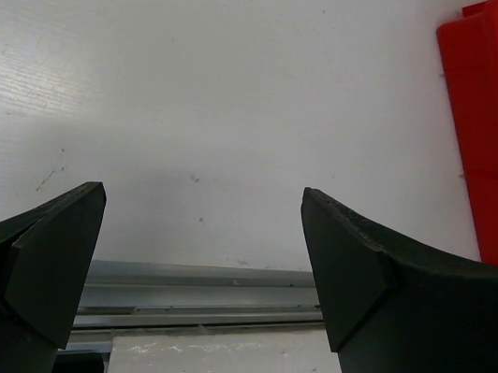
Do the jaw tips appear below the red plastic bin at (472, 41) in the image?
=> Yes
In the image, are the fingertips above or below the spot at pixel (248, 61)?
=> Below
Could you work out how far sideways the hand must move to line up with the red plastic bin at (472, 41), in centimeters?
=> 29.7 to the right
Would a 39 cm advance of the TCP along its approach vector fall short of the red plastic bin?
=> No
